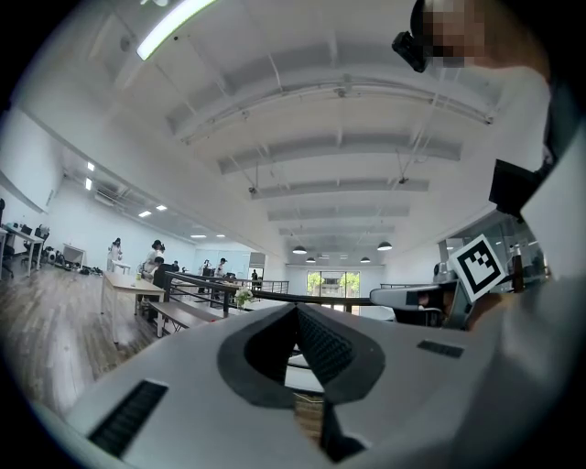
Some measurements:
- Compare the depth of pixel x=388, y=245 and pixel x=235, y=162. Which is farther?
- pixel x=388, y=245
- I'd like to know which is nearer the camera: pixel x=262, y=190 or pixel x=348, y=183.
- pixel x=348, y=183
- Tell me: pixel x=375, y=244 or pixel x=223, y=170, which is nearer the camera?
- pixel x=223, y=170
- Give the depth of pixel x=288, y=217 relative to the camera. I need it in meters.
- 5.67 m
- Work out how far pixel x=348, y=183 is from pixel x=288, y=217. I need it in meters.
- 2.77 m
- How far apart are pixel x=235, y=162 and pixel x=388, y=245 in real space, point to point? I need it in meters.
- 4.89 m
